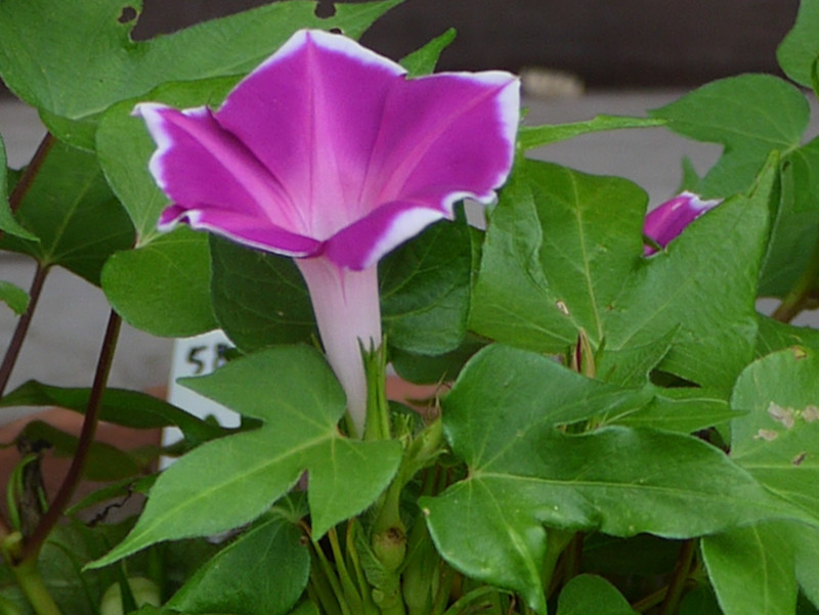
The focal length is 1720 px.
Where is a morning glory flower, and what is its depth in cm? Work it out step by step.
Location: (335, 171)
Edges: (163, 211), (513, 140)
Size in pixels = sqrt((513 - 163)^2 + (211 - 140)^2) = 357 px
Actual size ≈ 7.0 cm
Distance = focal length * actual size / size in pixels = 1720 * 7.0 / 357 = 33.7 cm
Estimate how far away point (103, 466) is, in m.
0.509
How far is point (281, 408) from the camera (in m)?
0.333
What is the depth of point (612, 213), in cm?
39.4
